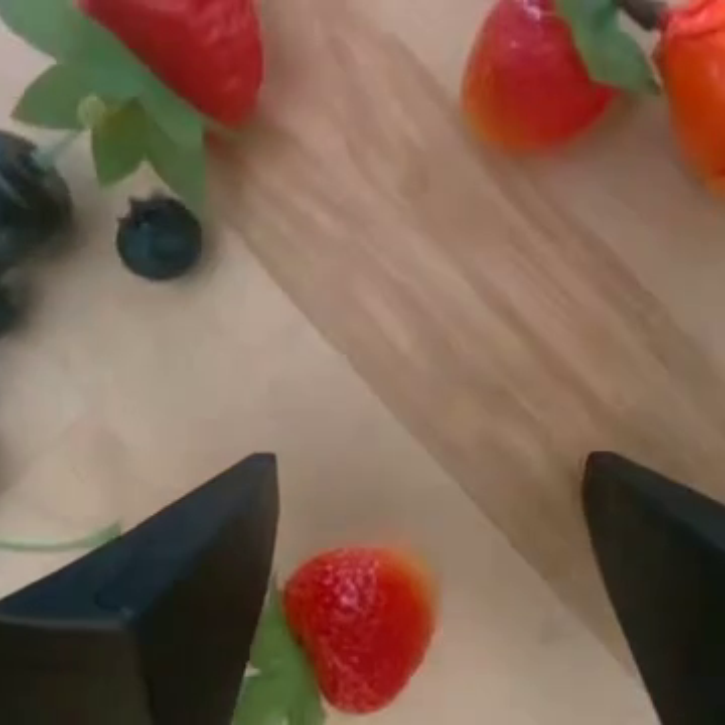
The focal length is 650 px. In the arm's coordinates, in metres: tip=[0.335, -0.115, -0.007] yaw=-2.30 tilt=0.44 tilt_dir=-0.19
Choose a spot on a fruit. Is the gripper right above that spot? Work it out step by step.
Fruit: pixel (359, 593)
Spot straight below the gripper: (446, 478)
Error right in the picture ~ -0.012 m
Error up in the picture ~ -0.016 m
Picture right, in the arm's axes = (cos(yaw), sin(yaw)) = (cos(-2.30), sin(-2.30)) = (-0.666, -0.746)
Picture up, in the arm's axes = (-sin(yaw), cos(yaw)) = (0.746, -0.666)
Move = error right * picture right + error up * picture up = -0.012 * (-0.666, -0.746) + (-0.016) * (0.746, -0.666) = (-0.004, 0.020) m
Goal = tip + move = (0.335, -0.115) + (-0.004, 0.020) = (0.331, -0.095) m
Distance to move = sqrt((-0.004)**2 + 0.020**2) = 0.02040 m
Lined up (within 0.02 m)? 0.02040 >= 0.02, so no
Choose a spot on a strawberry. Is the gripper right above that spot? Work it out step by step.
Strawberry: pixel (532, 97)
Spot straight below the gripper: (446, 478)
Error right in the picture ~ 0.015 m
Error up in the picture ~ 0.061 m
Picture right, in the arm's axes = (cos(yaw), sin(yaw)) = (cos(-2.30), sin(-2.30)) = (-0.666, -0.746)
Picture up, in the arm's axes = (-sin(yaw), cos(yaw)) = (0.746, -0.666)
Move = error right * picture right + error up * picture up = 0.015 * (-0.666, -0.746) + 0.061 * (0.746, -0.666) = (0.036, -0.052) m
Goal = tip + move = (0.335, -0.115) + (0.036, -0.052) = (0.371, -0.167) m
Distance to move = sqrt(0.036**2 + (-0.052)**2) = 0.063 m
Lined up (within 0.02 m)? 0.063 >= 0.02, so no
